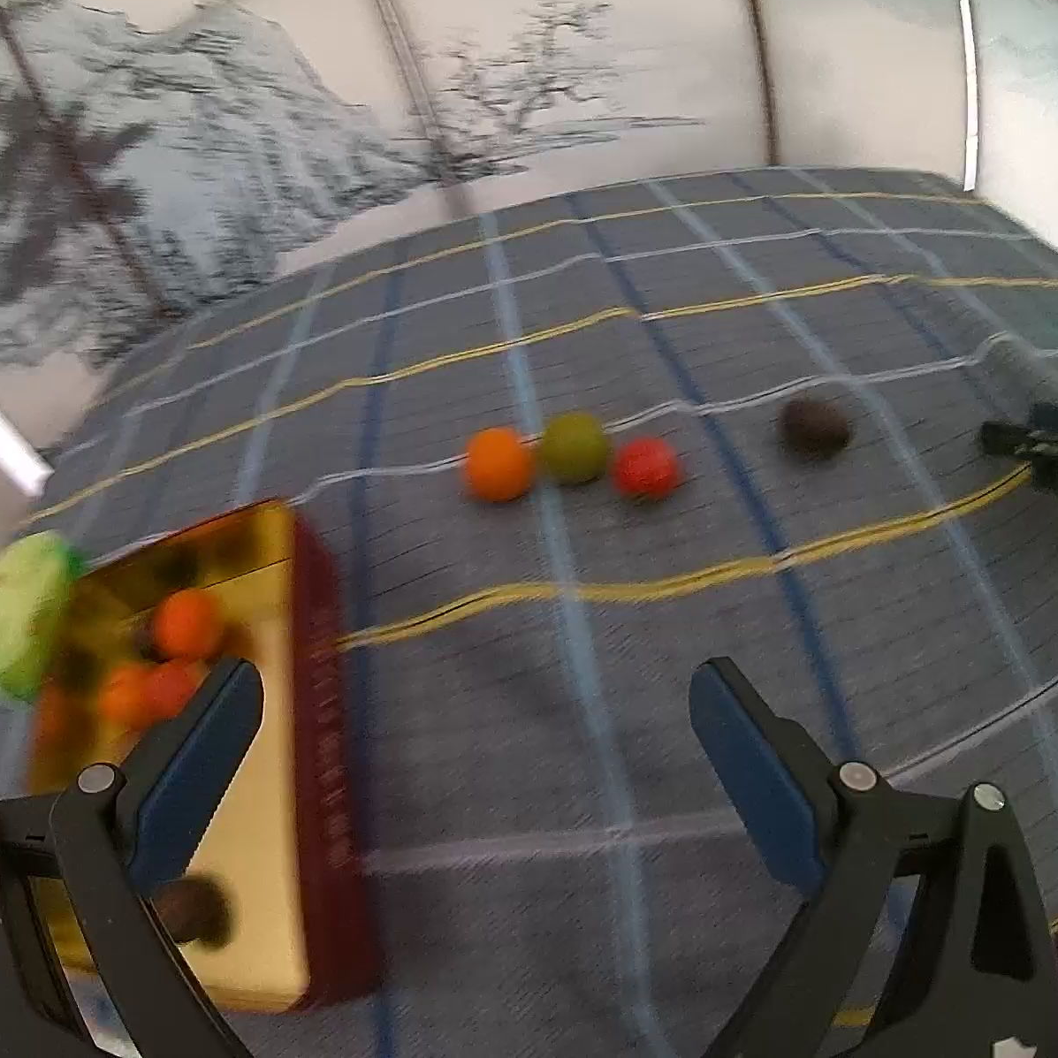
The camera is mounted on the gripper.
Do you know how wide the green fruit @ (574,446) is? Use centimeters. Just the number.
3.6

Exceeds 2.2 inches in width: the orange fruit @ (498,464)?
No

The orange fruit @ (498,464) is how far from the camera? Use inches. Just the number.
10.7

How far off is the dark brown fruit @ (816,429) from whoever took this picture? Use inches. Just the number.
9.1

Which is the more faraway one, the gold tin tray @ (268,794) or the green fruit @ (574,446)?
green fruit

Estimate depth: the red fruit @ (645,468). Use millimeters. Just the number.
247

